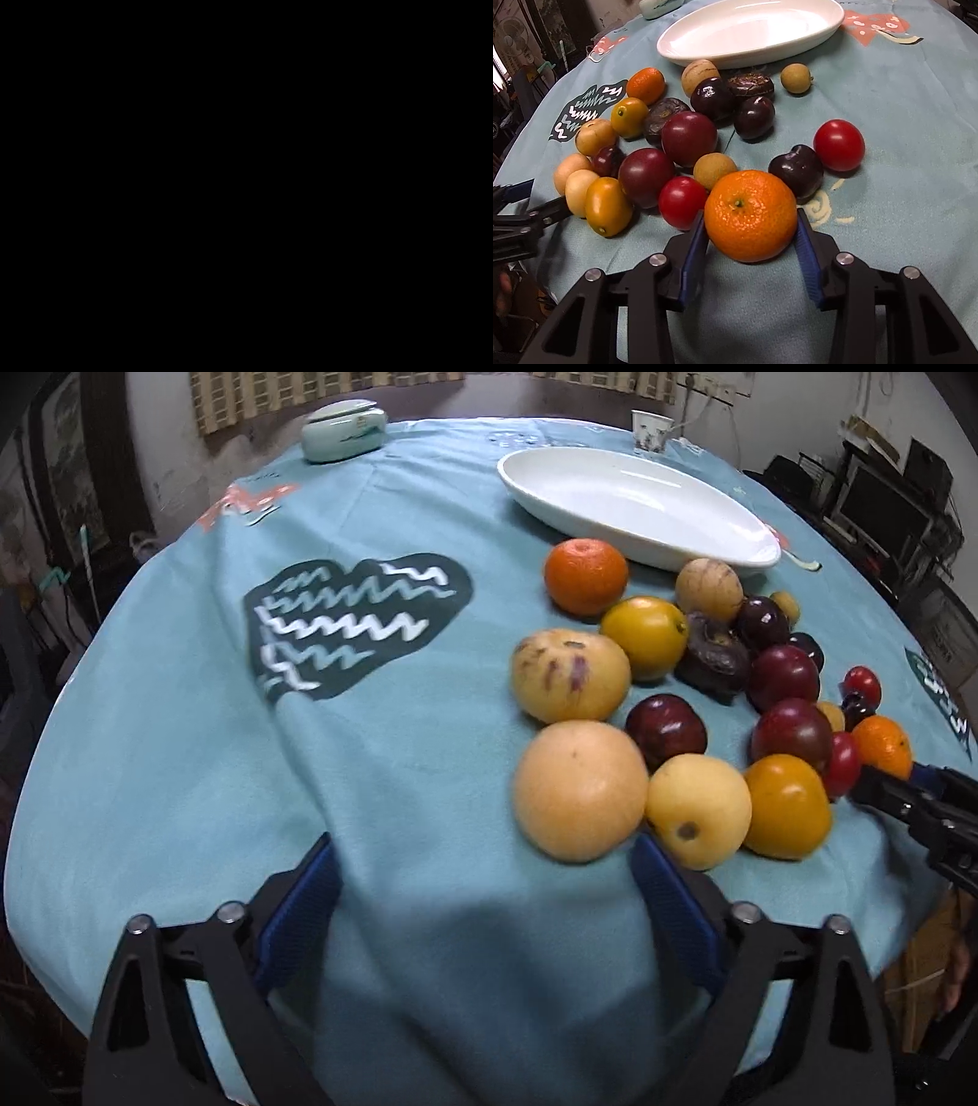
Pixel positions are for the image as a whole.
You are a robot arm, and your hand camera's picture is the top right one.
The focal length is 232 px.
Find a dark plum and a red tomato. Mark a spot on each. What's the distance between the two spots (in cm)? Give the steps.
Dark plum: at (796, 170), depth ≈ 12.5 cm
Red tomato: at (839, 146), depth ≈ 12.4 cm
Difference across the image ≈ 2.8 cm
Depth difference = 12.5 − 12.4 = 0.1 cm
Distance = √(difference across the image² + depth difference²) = √(2.8² + 0.1²) = 2.8 cm
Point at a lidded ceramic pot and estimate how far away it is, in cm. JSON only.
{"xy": [661, 1], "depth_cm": 49.4}
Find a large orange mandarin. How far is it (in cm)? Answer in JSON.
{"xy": [751, 214], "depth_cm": 9.5}
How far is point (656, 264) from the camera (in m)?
0.07
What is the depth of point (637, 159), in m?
0.13
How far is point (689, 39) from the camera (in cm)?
31.5
